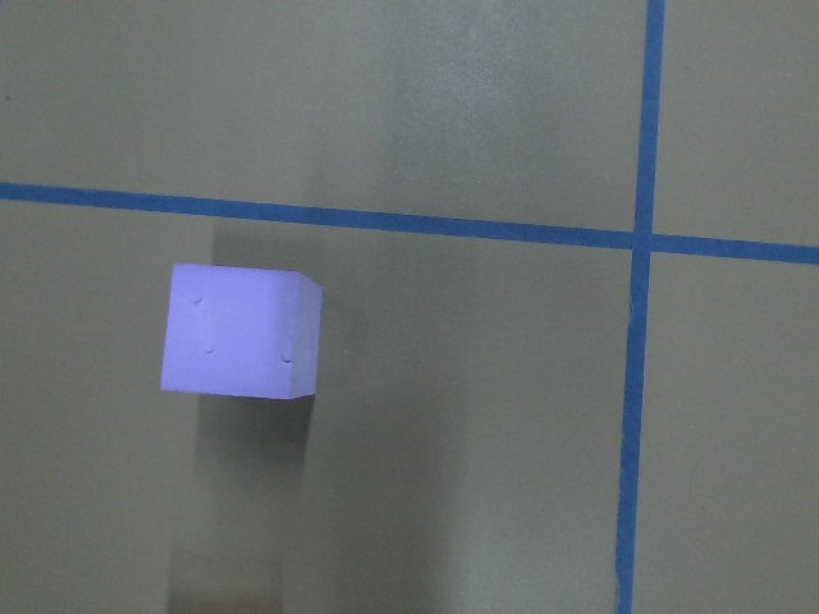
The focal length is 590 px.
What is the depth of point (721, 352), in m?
0.351
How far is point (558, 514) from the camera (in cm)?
34.9
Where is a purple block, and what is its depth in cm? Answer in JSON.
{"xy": [243, 325], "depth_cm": 28.8}
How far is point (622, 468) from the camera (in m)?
0.349
